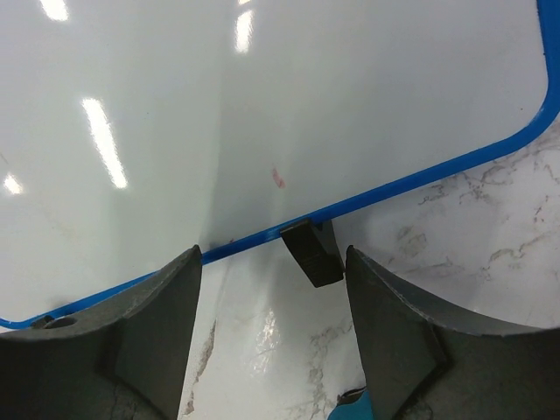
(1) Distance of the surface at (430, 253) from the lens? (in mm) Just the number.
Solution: 146
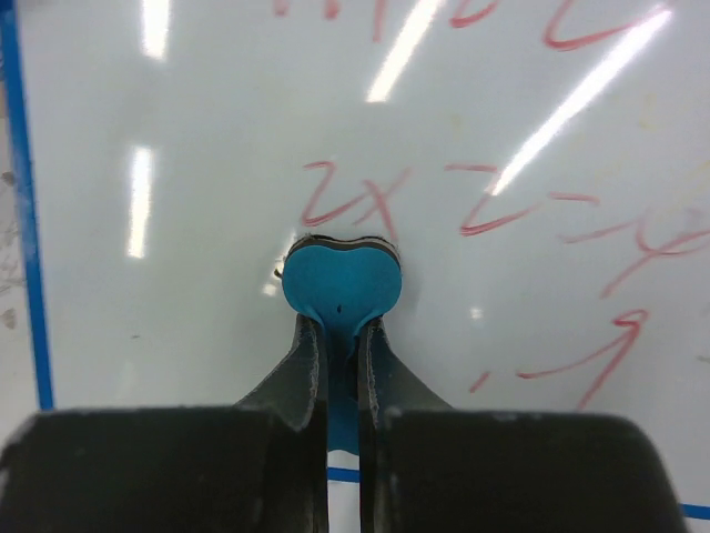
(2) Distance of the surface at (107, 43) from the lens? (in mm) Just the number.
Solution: 144
